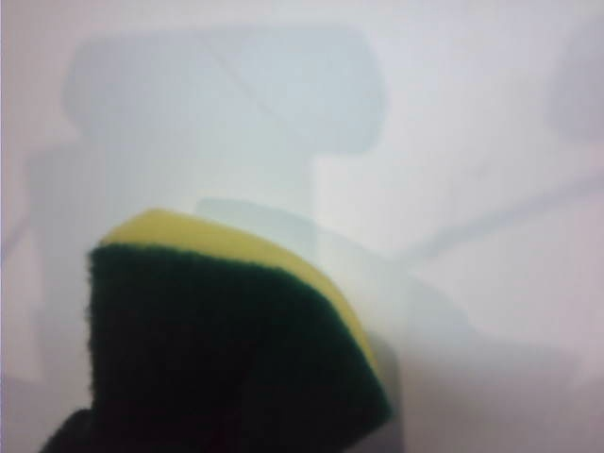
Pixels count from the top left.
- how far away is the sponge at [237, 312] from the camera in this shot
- approximately 8.1 centimeters
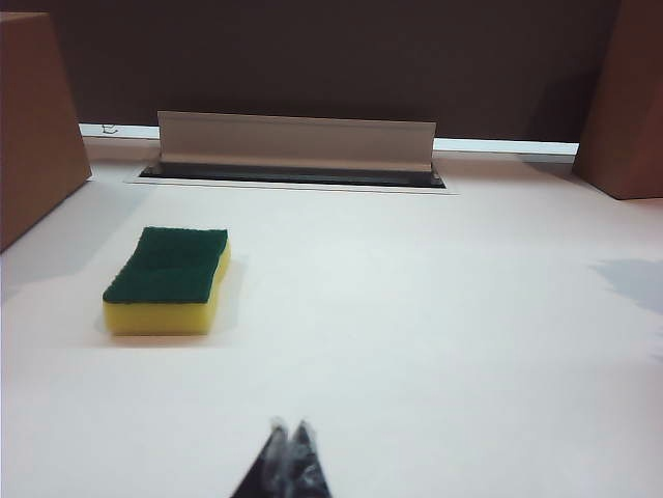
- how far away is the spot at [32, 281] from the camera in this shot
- approximately 37.5 centimeters
